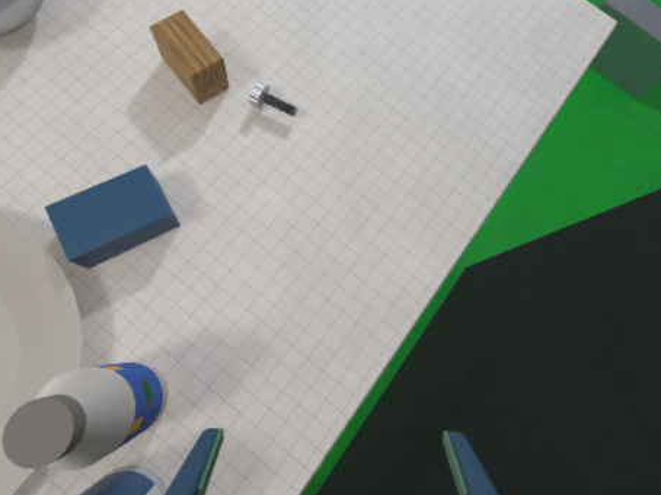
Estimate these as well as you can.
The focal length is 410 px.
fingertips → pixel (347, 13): 41.6cm
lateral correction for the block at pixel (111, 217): left
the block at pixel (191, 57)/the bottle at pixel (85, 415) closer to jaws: the bottle
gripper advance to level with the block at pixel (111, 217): 18.4cm
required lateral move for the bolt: left
